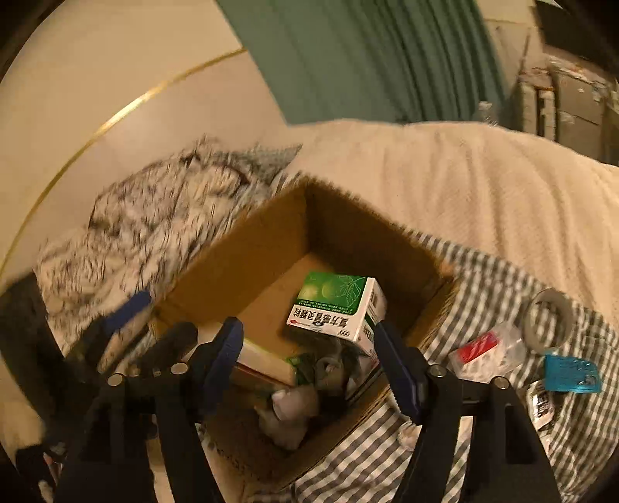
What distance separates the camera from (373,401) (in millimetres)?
159

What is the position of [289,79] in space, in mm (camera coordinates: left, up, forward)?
(102, 904, 947)

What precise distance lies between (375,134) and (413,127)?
116 mm

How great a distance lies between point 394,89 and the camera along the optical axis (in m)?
1.568

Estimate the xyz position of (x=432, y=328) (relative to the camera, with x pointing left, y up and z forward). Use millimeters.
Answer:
(-105, -59, 179)

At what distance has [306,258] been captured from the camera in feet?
1.296

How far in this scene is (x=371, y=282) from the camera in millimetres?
254

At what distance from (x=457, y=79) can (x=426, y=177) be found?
6.410 feet

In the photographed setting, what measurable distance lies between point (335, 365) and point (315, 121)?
1251 millimetres

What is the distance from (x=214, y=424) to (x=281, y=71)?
1302 mm

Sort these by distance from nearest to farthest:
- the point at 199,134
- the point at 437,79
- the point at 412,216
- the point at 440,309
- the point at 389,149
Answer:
1. the point at 440,309
2. the point at 412,216
3. the point at 389,149
4. the point at 199,134
5. the point at 437,79

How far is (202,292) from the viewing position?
273 millimetres

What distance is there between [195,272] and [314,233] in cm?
19.4

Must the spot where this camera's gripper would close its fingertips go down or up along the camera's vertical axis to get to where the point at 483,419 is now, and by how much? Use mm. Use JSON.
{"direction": "down", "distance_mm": 22}

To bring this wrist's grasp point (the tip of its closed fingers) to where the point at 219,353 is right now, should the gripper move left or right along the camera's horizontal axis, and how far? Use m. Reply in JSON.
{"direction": "left", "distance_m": 0.036}

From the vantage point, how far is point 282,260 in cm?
36.4

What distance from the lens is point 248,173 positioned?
60.7cm

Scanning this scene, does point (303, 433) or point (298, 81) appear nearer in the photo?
point (303, 433)

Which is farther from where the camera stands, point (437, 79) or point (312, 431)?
point (437, 79)

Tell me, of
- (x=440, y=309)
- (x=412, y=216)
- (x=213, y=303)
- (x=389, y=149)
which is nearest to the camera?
(x=440, y=309)

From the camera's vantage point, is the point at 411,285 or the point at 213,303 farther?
the point at 213,303

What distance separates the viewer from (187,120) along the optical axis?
70.3 centimetres

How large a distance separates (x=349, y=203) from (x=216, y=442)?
0.279 meters

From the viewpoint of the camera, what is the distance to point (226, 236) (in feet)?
0.848

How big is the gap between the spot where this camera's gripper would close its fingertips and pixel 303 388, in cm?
15.9

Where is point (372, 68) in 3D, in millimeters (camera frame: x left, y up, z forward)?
(-474, 1427, 1319)

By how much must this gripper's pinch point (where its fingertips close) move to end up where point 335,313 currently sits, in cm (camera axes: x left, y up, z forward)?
(-2.7, -2.2, 12.2)
